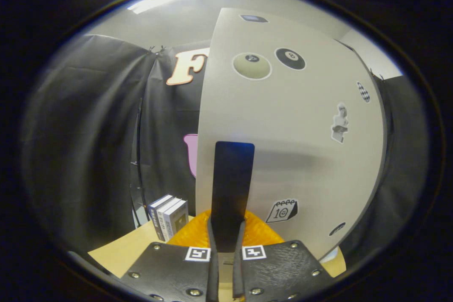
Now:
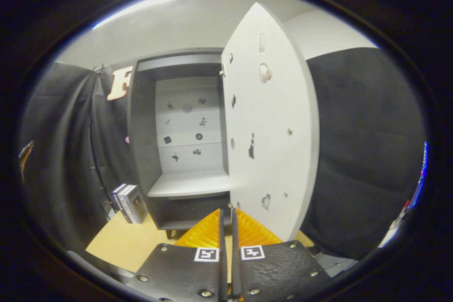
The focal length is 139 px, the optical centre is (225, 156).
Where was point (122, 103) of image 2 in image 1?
[186, 90]
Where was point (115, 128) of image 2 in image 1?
[172, 121]
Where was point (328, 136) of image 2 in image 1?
[402, 173]
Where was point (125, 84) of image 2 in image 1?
[192, 69]
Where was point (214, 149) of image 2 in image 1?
hidden
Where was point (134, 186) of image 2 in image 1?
[182, 202]
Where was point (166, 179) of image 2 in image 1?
hidden
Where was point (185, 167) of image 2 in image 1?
hidden
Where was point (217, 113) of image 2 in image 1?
hidden
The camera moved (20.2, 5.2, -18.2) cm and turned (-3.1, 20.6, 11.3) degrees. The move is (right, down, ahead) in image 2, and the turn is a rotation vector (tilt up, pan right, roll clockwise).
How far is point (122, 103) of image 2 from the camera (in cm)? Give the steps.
Match in image 1: (186, 90)
Lens distortion: too large to triangulate
Depth ≈ 67.8 cm
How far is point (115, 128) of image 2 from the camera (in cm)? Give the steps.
Match in image 1: (172, 121)
Lens distortion: too large to triangulate
Depth ≈ 71.3 cm
